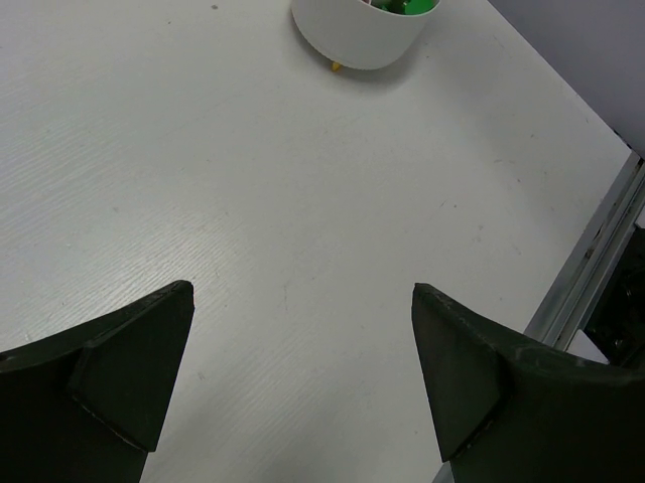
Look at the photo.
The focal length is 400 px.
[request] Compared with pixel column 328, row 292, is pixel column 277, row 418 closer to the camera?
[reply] Yep.
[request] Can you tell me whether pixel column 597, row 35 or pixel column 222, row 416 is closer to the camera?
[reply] pixel column 222, row 416
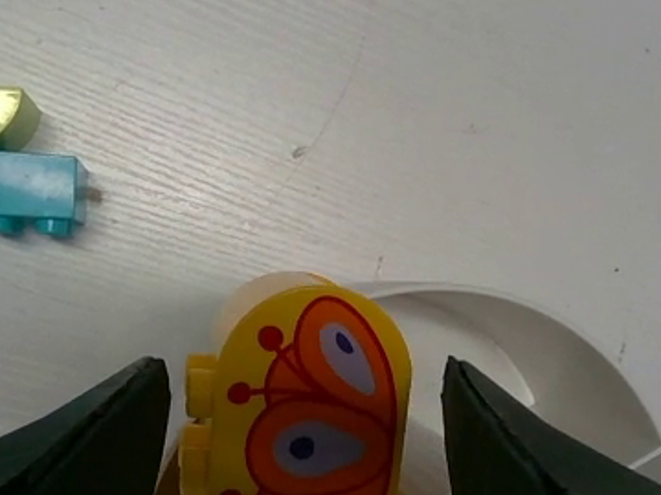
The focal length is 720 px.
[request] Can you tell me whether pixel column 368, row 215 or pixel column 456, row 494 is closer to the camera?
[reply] pixel column 456, row 494
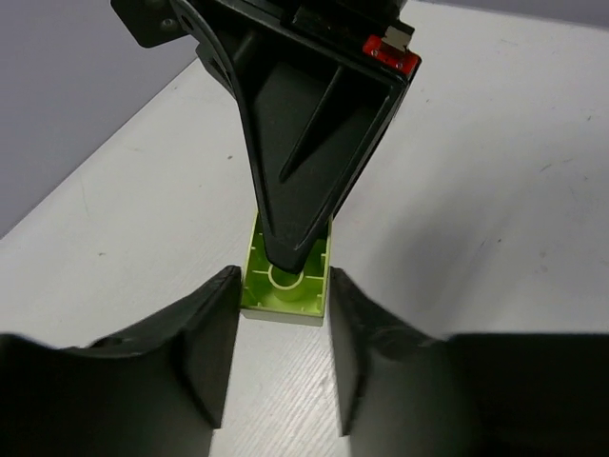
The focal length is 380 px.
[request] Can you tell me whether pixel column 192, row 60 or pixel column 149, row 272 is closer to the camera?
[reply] pixel column 149, row 272
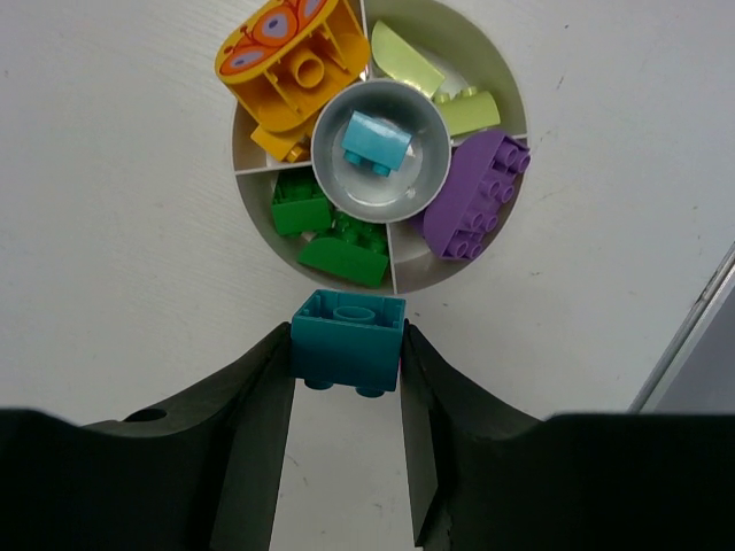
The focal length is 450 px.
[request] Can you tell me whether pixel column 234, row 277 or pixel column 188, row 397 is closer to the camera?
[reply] pixel column 188, row 397
